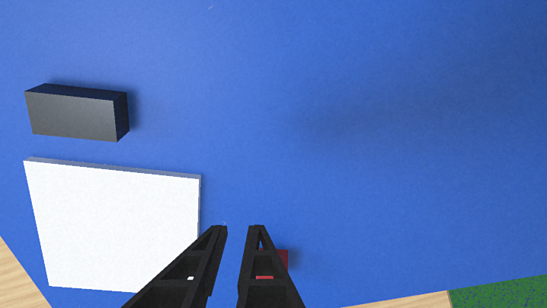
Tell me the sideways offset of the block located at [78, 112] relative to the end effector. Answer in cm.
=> Roughly 9.5 cm left for the block located at [78, 112].
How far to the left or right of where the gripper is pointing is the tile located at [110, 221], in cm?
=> 10.1 cm left, more or less.
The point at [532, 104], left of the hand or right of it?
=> That's right.
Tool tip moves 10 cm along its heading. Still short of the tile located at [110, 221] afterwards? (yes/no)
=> no
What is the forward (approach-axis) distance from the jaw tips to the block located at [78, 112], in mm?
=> Estimated 55 mm.
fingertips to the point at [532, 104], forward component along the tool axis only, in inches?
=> 3.0 in in the pointing direction.
